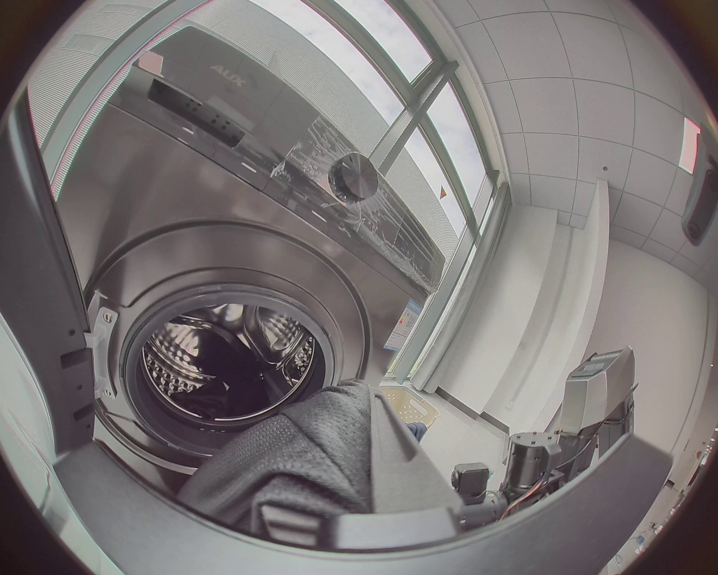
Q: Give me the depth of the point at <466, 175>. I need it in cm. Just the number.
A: 176
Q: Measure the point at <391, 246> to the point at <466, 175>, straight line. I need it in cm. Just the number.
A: 217
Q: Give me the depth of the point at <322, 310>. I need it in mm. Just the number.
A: 271
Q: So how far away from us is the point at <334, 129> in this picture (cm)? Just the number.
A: 19
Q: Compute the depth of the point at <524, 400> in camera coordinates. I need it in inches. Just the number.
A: 67
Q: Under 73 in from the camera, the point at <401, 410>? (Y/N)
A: Y
